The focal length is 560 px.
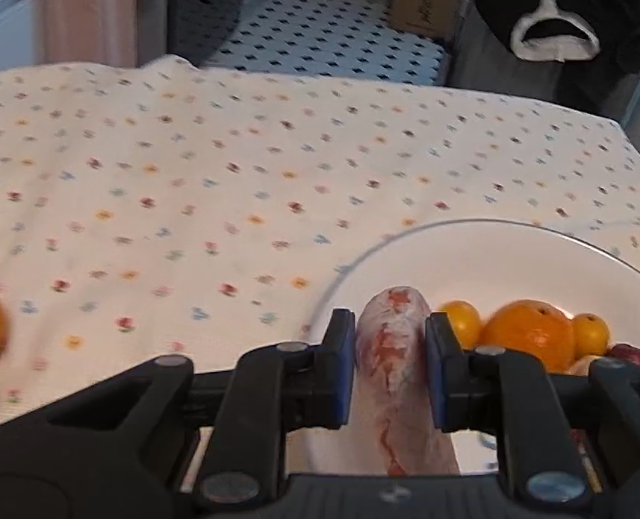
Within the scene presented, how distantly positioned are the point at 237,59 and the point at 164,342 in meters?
1.84

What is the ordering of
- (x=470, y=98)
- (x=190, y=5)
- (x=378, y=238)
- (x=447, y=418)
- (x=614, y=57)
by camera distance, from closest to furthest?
(x=447, y=418) < (x=378, y=238) < (x=470, y=98) < (x=614, y=57) < (x=190, y=5)

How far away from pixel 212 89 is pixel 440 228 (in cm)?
21.0

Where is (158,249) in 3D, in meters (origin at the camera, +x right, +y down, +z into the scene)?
(-0.082, -0.004, 0.275)

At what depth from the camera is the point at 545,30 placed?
980 millimetres

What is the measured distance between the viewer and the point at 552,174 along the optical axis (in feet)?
1.25

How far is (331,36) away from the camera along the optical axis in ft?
7.04

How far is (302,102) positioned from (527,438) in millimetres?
357

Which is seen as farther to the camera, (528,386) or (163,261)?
(163,261)

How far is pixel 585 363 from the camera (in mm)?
228

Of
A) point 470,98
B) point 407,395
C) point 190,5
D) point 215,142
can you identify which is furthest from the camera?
point 190,5

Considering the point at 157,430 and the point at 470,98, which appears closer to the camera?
the point at 157,430

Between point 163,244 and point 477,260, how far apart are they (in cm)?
15.8

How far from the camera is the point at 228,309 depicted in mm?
261

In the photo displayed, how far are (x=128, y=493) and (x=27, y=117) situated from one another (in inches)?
14.06

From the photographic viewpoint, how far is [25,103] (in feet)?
1.16

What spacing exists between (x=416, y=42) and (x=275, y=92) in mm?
2041

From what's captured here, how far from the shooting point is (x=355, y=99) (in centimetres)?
41.2

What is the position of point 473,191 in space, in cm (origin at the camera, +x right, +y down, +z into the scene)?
(9.8, -4.4, 34.8)

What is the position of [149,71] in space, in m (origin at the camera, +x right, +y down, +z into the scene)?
(-0.131, -0.137, 0.388)

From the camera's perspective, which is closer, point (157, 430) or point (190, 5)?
point (157, 430)

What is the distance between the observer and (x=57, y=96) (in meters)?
0.36

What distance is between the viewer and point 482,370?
10.4 centimetres
